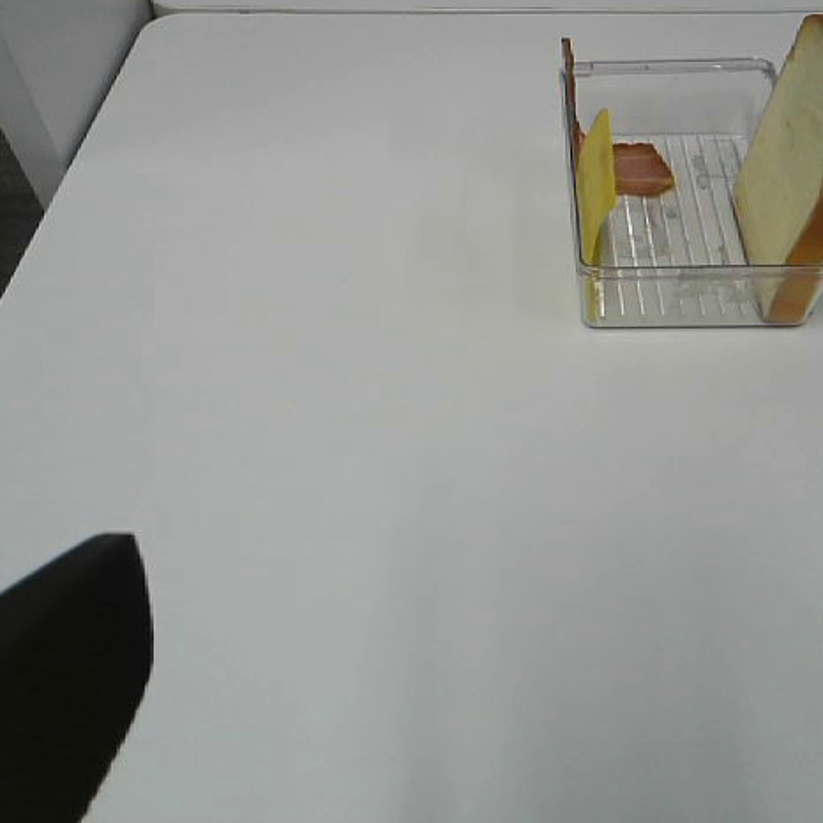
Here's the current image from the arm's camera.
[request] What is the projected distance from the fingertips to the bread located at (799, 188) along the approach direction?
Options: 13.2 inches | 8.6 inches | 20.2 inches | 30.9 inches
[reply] 13.2 inches
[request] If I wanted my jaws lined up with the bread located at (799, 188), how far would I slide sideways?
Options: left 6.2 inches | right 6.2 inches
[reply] right 6.2 inches
